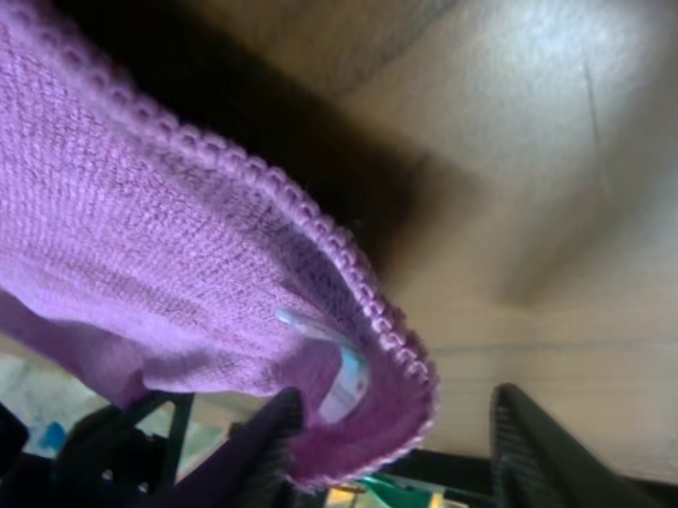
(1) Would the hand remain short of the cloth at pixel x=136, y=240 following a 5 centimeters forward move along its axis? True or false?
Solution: false
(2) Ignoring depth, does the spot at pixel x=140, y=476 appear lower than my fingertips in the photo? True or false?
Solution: true
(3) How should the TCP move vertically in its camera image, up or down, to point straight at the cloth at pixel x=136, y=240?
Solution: up
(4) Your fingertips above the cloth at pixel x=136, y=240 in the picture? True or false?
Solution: false
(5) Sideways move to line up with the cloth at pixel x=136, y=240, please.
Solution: left: 6.3 centimeters
